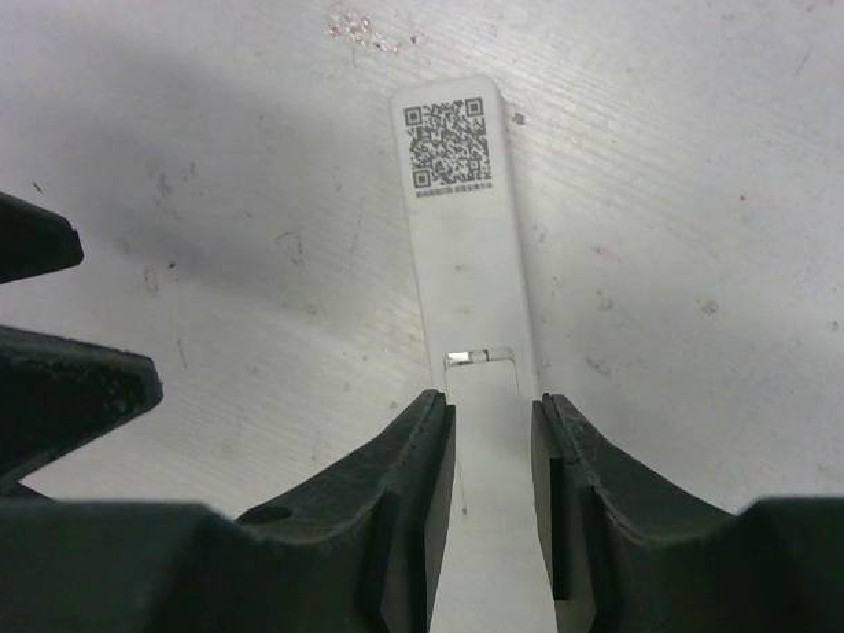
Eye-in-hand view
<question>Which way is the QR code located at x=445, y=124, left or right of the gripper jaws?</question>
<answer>left</answer>
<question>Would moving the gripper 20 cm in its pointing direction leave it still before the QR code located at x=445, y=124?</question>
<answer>no</answer>
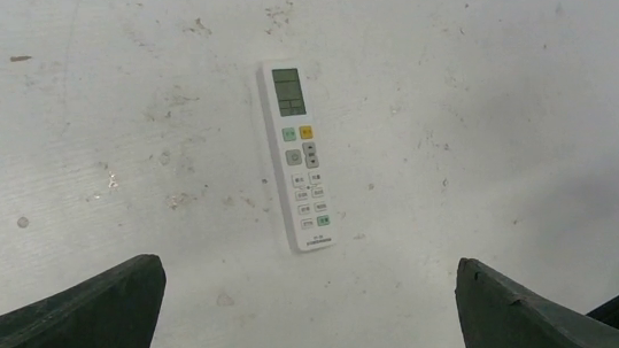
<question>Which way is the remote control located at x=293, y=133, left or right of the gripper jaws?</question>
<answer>left</answer>
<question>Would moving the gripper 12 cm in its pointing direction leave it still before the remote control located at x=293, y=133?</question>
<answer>yes</answer>
